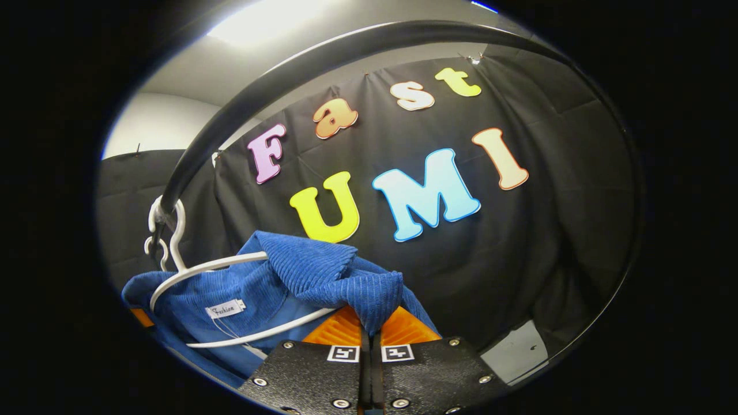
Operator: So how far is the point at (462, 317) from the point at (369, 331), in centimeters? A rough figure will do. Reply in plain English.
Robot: Estimated: 78cm.
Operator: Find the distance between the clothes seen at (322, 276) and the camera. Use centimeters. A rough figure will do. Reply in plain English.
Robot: 13cm or so.
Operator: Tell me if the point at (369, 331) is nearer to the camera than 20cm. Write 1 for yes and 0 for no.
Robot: 1
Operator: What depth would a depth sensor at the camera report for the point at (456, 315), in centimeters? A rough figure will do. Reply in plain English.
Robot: It's 61cm away.
